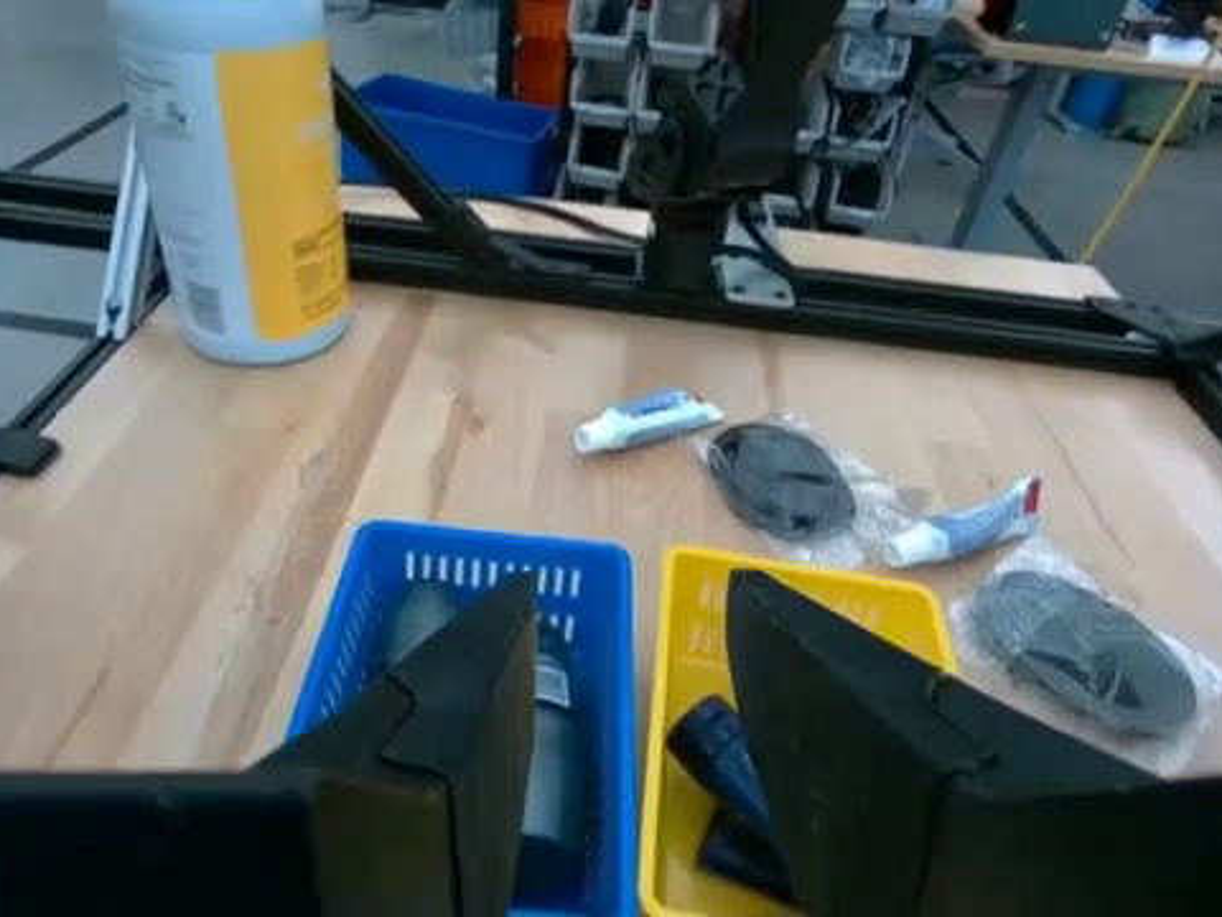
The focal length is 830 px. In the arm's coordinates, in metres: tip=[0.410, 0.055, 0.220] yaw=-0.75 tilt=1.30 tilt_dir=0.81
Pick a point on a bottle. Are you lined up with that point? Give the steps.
Bottle: at (225, 59)
Going straight down, the gripper lands: below the picture
Gap right in the picture ≈ -0.172 m
Gap up in the picture ≈ 0.363 m
Picture right, in the arm's axes = (cos(yaw), sin(yaw)) = (cos(-0.75), sin(-0.75)) = (0.732, -0.682)
Picture up, in the arm's axes = (-sin(yaw), cos(yaw)) = (0.682, 0.732)
Move = gap right · picture right + gap up · picture up = -0.172 · (0.732, -0.682) + 0.363 · (0.682, 0.732) = (0.122, 0.383) m
Goal = tip + move = (0.410, 0.055) + (0.122, 0.383) = (0.532, 0.438) m
Length of the move = √(0.122² + 0.383²) = 0.402 m
Lined up (within 0.02 m)? 0.402 ≥ 0.02, so no
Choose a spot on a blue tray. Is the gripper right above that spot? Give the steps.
Blue tray: at (406, 551)
Going straight down, the gripper lands: below the picture
Gap right in the picture ≈ -0.062 m
Gap up in the picture ≈ 0.178 m
Picture right, in the arm's axes = (cos(yaw), sin(yaw)) = (cos(-0.75), sin(-0.75)) = (0.732, -0.682)
Picture up, in the arm's axes = (-sin(yaw), cos(yaw)) = (0.682, 0.732)
Move = gap right · picture right + gap up · picture up = -0.062 · (0.732, -0.682) + 0.178 · (0.682, 0.732) = (0.076, 0.173) m
Goal = tip + move = (0.410, 0.055) + (0.076, 0.173) = (0.486, 0.228) m
Length of the move = √(0.076² + 0.173²) = 0.189 m
Lined up (within 0.02 m)? 0.189 ≥ 0.02, so no
